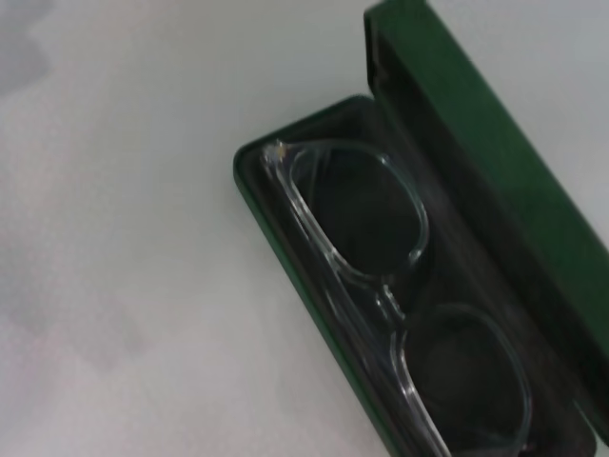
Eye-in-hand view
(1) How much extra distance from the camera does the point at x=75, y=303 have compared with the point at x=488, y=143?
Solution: About 1.9 inches.
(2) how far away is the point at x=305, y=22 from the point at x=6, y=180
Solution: Roughly 5.5 inches in a straight line.
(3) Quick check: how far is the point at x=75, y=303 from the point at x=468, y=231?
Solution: Roughly 5.6 inches.
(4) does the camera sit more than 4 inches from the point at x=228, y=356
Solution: Yes.
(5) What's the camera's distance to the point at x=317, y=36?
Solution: Around 10.0 inches.
